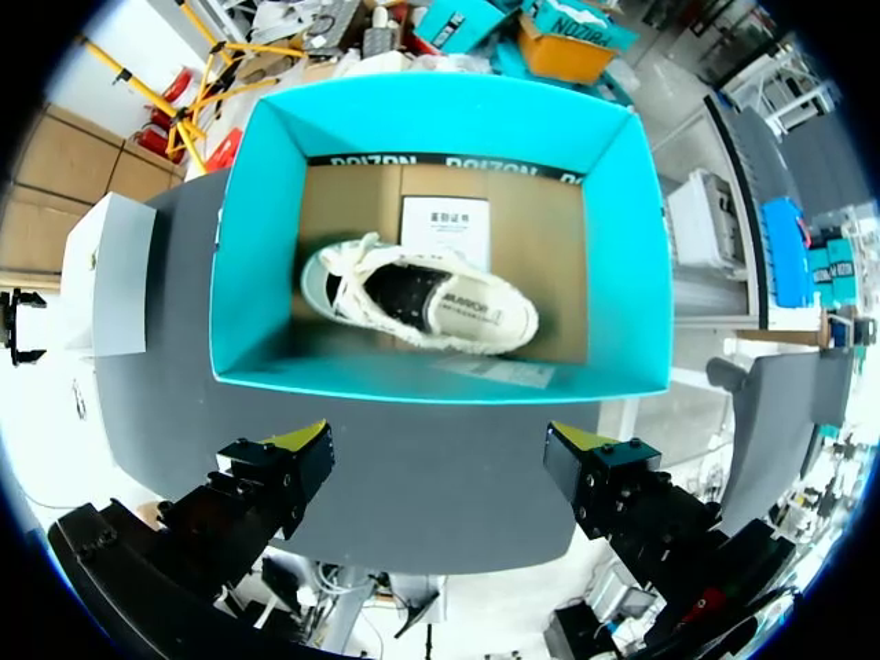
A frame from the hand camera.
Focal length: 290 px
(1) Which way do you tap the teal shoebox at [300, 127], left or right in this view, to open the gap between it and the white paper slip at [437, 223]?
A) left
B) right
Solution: A) left
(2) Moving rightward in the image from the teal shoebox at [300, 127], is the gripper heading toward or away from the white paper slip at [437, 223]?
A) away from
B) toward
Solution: B) toward
